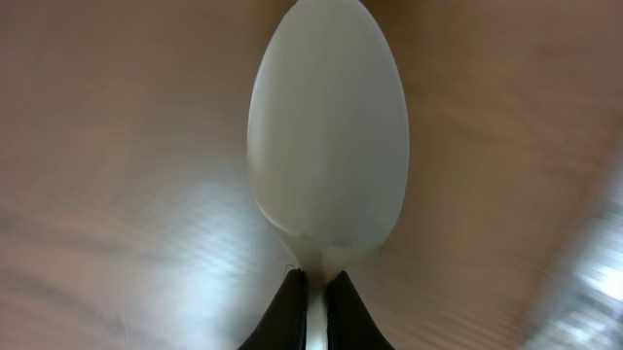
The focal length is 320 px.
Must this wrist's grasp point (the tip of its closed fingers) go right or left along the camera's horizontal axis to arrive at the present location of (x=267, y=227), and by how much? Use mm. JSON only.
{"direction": "left", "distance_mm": 34}

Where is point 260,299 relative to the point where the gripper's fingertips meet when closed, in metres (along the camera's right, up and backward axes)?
(-0.041, -0.063, -0.151)

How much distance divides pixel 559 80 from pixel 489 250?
0.146 meters

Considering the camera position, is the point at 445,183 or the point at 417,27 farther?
the point at 445,183

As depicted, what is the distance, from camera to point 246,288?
0.243 meters

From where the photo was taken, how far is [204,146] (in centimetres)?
22.2

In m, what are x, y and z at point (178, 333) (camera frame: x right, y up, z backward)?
(-0.105, -0.123, -0.243)

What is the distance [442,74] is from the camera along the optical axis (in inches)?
9.21

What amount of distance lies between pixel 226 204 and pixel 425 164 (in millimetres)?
154

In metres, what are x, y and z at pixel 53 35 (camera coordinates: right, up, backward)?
(-0.166, 0.090, -0.199)

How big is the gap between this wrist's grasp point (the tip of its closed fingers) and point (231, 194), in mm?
148

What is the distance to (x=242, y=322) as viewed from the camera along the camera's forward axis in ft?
0.812

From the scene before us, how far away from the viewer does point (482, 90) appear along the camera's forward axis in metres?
0.240

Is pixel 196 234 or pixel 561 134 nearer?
pixel 196 234

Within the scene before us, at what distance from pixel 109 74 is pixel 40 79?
43mm

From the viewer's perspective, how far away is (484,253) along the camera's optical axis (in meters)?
0.263

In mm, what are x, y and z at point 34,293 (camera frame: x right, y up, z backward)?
(-200, -84, -225)

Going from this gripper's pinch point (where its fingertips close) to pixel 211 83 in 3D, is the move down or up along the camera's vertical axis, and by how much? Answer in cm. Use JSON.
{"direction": "up", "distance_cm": 9.7}

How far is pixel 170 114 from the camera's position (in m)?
0.215

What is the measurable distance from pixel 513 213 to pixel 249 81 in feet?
0.771

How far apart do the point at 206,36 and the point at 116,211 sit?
137mm

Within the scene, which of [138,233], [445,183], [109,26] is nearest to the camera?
[109,26]

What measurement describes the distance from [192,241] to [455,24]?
25.0cm

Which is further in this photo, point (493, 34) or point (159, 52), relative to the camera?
point (493, 34)

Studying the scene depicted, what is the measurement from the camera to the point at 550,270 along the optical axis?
0.274m

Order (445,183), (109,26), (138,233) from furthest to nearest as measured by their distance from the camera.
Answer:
1. (445,183)
2. (138,233)
3. (109,26)

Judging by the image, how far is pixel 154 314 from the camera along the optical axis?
0.780 feet
